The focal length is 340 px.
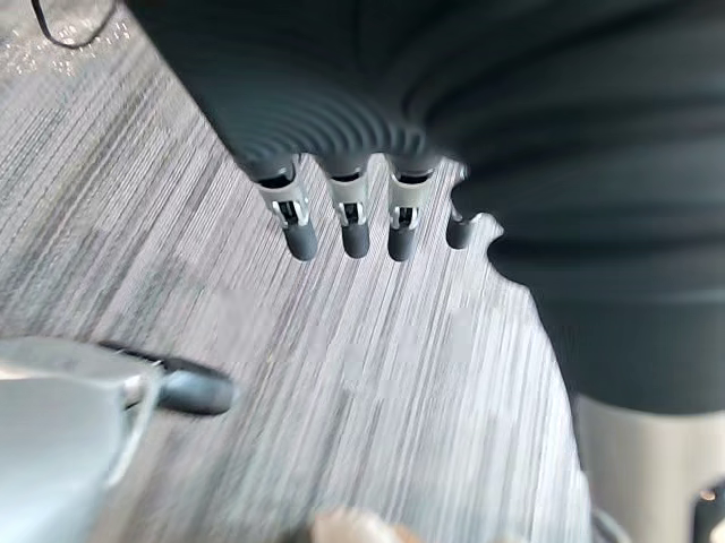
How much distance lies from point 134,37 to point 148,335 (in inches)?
19.80

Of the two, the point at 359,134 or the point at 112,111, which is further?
the point at 112,111

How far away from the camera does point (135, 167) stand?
0.529 meters

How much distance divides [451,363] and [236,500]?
0.441m

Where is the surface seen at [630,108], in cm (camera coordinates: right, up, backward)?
(3.6, 2.4, -4.7)

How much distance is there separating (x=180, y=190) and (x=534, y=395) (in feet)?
2.665

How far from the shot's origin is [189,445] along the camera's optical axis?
1.603ft

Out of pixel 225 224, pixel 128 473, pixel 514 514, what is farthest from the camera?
pixel 514 514

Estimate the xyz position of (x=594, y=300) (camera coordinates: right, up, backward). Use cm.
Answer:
(3.9, -0.3, -6.0)

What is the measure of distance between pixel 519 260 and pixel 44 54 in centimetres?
77.1

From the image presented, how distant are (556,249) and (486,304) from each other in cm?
74.9

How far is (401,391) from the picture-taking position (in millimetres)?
650

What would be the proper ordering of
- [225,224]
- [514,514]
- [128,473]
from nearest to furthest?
[128,473]
[225,224]
[514,514]

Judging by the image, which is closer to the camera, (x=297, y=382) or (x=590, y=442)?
(x=590, y=442)

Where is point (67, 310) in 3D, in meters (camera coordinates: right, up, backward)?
(-0.411, -0.038, -0.461)

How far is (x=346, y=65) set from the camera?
0.062 meters

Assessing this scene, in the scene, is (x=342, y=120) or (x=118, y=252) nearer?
(x=342, y=120)

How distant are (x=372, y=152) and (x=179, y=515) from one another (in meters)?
0.583

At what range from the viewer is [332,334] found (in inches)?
24.10

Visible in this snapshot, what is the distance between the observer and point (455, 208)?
75 mm

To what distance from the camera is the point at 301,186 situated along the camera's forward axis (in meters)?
0.130

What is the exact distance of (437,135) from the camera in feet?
0.218

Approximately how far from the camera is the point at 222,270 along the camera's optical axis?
0.549m
